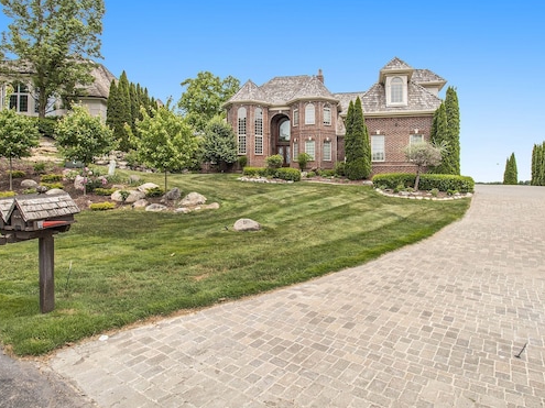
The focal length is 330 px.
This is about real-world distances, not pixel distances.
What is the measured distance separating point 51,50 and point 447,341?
31.4m

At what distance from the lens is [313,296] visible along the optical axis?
5.90 meters

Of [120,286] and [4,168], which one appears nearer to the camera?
[120,286]

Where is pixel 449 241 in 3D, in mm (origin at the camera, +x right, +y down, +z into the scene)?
(5615, 1182, 10008)

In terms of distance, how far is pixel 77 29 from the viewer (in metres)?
26.7

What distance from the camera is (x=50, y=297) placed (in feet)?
17.2

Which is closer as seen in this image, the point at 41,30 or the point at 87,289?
the point at 87,289

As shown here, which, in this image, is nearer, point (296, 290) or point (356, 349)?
point (356, 349)

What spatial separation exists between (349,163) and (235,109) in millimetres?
12885

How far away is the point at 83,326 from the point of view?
15.6 feet

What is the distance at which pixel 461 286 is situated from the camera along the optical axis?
6254 millimetres

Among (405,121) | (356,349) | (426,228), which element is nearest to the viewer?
(356,349)

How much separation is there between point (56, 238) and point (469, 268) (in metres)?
11.1

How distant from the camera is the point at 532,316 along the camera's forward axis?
4965mm

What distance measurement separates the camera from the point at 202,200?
1550cm

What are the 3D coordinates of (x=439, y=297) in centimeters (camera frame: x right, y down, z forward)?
(302, 168, 574)

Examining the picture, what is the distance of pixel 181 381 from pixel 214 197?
1353 cm

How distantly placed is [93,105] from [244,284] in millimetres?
33262

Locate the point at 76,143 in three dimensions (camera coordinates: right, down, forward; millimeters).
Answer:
(-9407, -2961, 16913)

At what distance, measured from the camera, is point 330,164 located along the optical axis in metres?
29.1

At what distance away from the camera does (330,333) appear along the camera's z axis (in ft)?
14.8

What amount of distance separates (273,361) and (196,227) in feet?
27.9

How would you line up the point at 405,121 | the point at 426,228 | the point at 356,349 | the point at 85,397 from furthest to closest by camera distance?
the point at 405,121 > the point at 426,228 > the point at 356,349 > the point at 85,397
